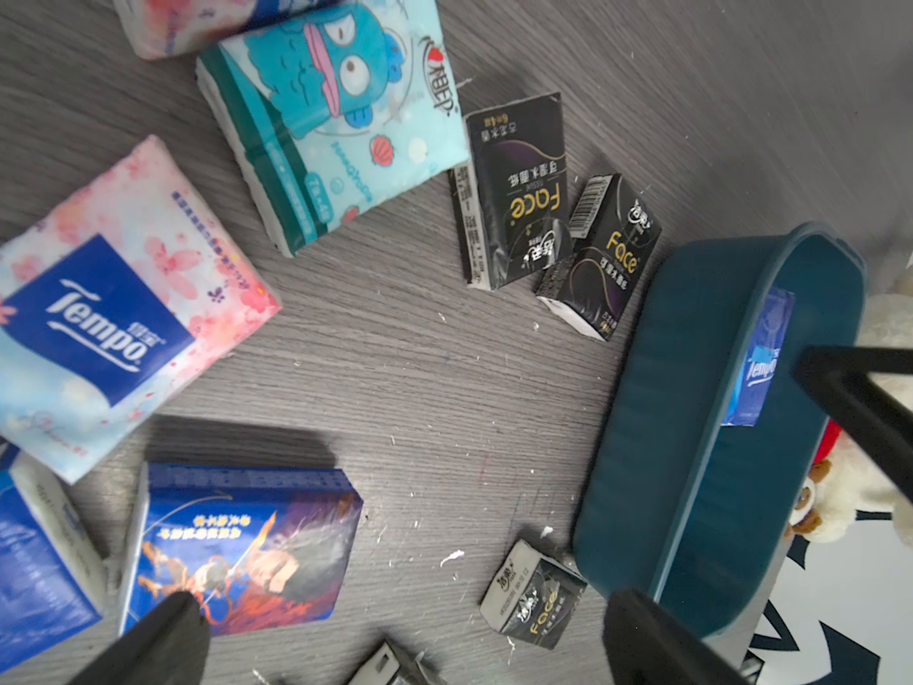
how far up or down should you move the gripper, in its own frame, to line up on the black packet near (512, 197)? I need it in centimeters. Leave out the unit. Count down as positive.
-6.9
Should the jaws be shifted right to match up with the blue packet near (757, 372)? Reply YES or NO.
YES.
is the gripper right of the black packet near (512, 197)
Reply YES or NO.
NO.
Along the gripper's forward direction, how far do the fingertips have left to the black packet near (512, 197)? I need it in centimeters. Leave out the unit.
11.9
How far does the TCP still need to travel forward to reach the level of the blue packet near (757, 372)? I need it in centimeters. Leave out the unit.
14.3
